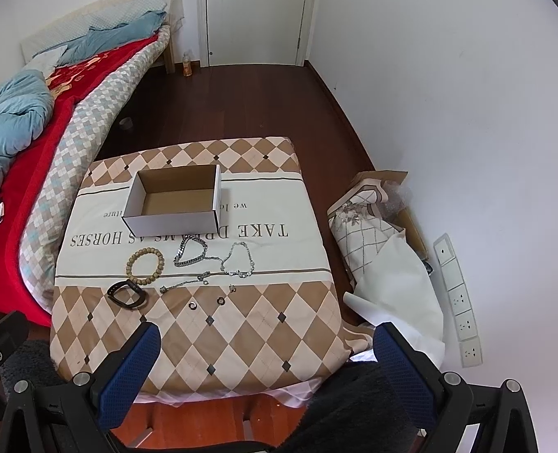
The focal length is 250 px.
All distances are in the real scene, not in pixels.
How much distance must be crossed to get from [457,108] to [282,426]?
1172mm

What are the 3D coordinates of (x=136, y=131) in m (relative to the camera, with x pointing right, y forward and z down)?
(-0.878, 1.335, -0.622)

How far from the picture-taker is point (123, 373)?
6.3 centimetres

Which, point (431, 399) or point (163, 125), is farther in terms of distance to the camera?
point (163, 125)

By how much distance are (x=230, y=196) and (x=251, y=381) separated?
1.204 feet

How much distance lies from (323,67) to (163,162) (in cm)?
167.4

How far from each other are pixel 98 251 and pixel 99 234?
0.042m

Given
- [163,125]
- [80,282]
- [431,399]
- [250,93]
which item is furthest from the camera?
[250,93]

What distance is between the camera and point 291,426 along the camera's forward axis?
0.629 metres

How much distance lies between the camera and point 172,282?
416 millimetres

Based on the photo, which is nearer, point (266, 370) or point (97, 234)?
point (266, 370)

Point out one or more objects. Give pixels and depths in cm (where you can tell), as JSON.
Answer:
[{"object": "wooden bead bracelet", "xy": [144, 267]}, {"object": "bed", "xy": [22, 137]}, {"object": "thin silver chain", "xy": [238, 262]}, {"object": "thick silver chain", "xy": [191, 252]}, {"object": "cloth-covered table", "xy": [261, 334], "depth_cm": 38.6}, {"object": "thin pendant chain", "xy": [185, 283]}]

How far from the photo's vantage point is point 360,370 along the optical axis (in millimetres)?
341

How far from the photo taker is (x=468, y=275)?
619mm

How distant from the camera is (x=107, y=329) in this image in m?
0.347

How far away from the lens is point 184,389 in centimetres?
32.1

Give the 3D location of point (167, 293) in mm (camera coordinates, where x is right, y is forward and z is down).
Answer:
(-196, 403, 115)

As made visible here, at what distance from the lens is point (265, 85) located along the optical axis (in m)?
1.749
